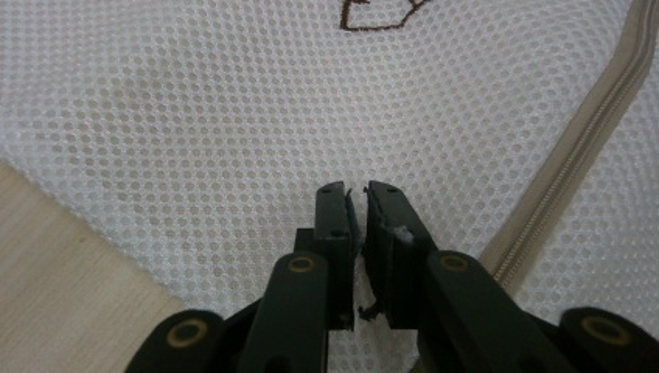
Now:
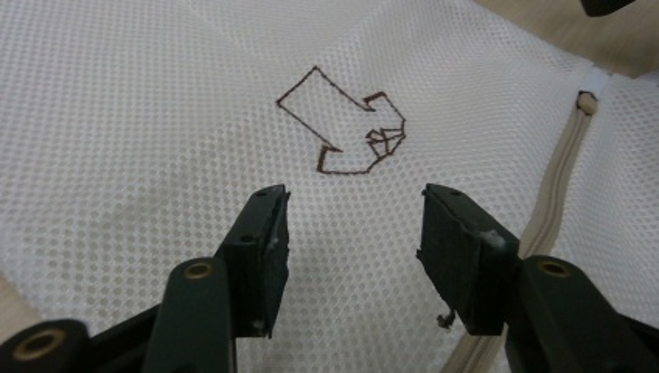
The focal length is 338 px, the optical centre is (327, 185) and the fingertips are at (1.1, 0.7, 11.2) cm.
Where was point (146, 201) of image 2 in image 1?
[146, 73]
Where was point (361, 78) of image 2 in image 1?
out of view
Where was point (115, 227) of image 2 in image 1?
[117, 106]
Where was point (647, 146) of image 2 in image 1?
out of view
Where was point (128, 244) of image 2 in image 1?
[135, 125]
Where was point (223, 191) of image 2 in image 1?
[232, 58]
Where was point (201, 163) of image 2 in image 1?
[202, 26]
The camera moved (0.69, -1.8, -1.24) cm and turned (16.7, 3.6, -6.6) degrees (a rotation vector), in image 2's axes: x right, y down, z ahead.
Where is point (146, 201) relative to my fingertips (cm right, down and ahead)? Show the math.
In image 1: (146, 73)
Lens distortion: small
Corrected for the turn = (146, 73) rotated by (-16.7, -3.6, 6.6) degrees = (138, 153)
Disparity in y = 153 − 201 = -48 px
Pixels from centre = 153 − 185 = -32 px
Depth = (focal length × move down − pixels from centre × move ahead) ÷ disparity = (338 × (-1.8) − (-32) × (-1.24)) ÷ (-48) = (-608.4 − 39.68) ÷ (-48) = -648.08 ÷ (-48) = 13.5 cm
Right of the camera = (x − centre x) × depth ÷ focal length = (146 − 327) × 13.5 ÷ 338 = -7.2 cm
Down from the camera = (y − centre y) × depth ÷ focal length = (201 − 185) × 13.5 ÷ 338 = 0.6 cm
Offset = (right, down, depth) − fingertips = (-7.2, 0.6, 13.5) − (1.1, 0.7, 11.2) = (-8.3, -0.1, 2.3) cm
Between the fingers? no
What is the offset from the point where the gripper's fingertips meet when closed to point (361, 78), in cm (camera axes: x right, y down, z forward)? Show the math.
In image 1: out of view, so can't triangulate
Depth by eye ≈ 18.8 cm
Right of the camera = (x − centre x) × depth ÷ focal length = (361 − 327) × 18.8 ÷ 338 = 1.9 cm
Down from the camera = (y − centre y) × depth ÷ focal length = (78 − 185) × 18.8 ÷ 338 = -6.0 cm
Offset = (right, down, depth) − fingertips = (1.9, -6.0, 18.8) − (1.1, 0.7, 11.2) = (0.8, -6.7, 7.6) cm
Between the fingers? no
